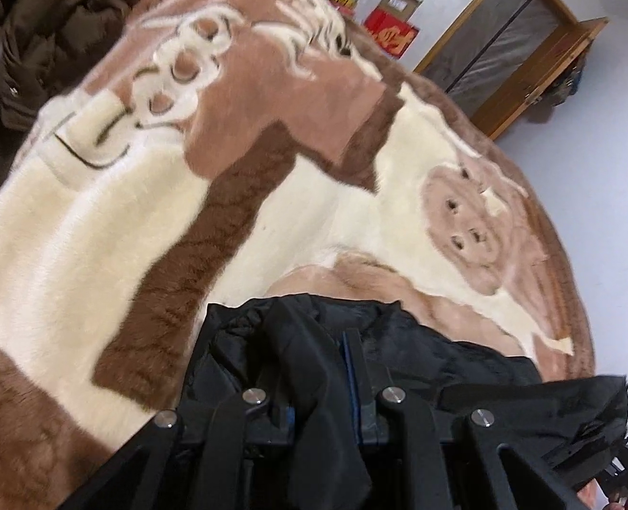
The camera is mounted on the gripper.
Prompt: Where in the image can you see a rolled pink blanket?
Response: Can't see any rolled pink blanket

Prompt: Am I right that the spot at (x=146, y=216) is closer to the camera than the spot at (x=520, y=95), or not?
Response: Yes

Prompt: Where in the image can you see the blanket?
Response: (x=86, y=231)

